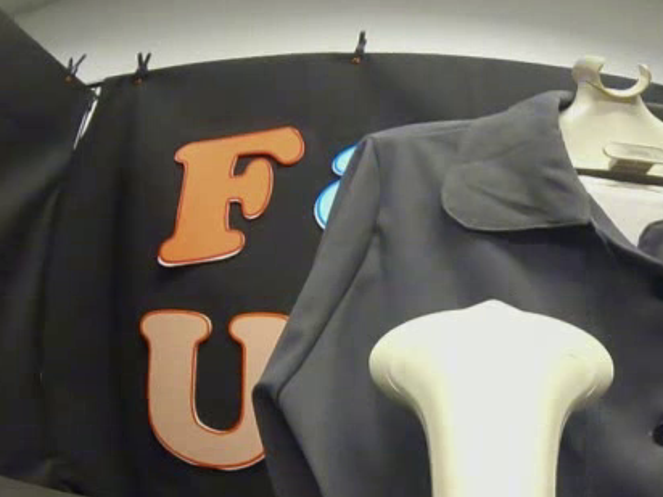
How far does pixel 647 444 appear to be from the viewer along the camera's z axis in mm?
230

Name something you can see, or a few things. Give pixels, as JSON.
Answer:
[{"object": "white hanger", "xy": [617, 127]}]

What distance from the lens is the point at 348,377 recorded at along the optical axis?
0.28 meters

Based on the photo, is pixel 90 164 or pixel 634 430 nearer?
pixel 634 430

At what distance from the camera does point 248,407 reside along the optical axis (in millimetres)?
930

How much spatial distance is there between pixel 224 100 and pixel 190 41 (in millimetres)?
1118

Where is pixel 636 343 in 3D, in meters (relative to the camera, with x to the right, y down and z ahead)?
(0.174, 0.057, 0.262)

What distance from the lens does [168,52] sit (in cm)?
206.3

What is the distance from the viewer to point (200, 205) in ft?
3.62

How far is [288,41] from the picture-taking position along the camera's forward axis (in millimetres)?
1975

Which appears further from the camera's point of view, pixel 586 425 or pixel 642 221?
pixel 642 221

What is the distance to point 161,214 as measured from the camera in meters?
1.12

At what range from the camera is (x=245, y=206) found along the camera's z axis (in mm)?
1082

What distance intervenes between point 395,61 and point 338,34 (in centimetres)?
87.8

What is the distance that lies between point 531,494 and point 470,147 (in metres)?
0.30

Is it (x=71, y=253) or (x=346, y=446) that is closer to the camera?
(x=346, y=446)

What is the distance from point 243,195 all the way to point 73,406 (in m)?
0.62

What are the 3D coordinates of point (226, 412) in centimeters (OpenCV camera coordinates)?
(-21.0, 33.3, 93.9)
